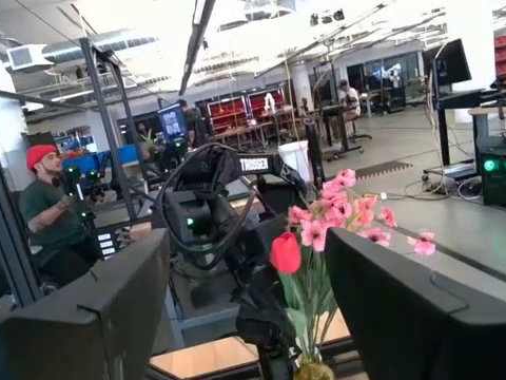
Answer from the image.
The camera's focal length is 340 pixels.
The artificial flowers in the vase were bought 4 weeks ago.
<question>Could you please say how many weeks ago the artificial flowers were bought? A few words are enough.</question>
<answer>4 weeks ago</answer>
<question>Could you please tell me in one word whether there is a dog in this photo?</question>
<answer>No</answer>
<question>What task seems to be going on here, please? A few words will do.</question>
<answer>Arranging flowers with a robot</answer>
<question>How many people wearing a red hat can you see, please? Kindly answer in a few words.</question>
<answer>One person</answer>
<question>Longest visible extent of the red rosebud at (x=286, y=253)?</question>
<answer>5.6cm.</answer>
<question>For a 2cm opening, is the red rosebud at (x=286, y=253) narrow enough?</question>
<answer>No.</answer>
<question>Tell me how far into the scene the red rosebud at (x=286, y=253) sits, measured from the camera.</question>
<answer>43.0cm.</answer>
